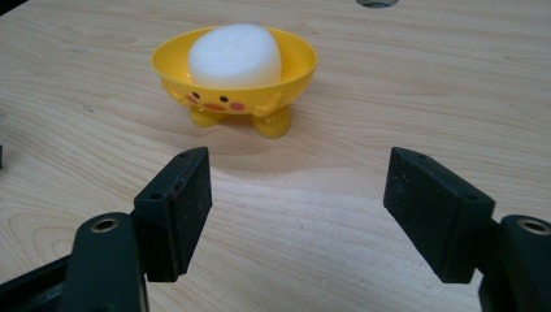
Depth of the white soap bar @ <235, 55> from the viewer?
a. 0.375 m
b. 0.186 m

b

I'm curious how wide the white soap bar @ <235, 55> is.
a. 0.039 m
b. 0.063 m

b

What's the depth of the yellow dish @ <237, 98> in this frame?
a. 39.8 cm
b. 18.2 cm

b

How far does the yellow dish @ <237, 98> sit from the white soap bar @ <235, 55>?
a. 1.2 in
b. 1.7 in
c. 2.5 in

a

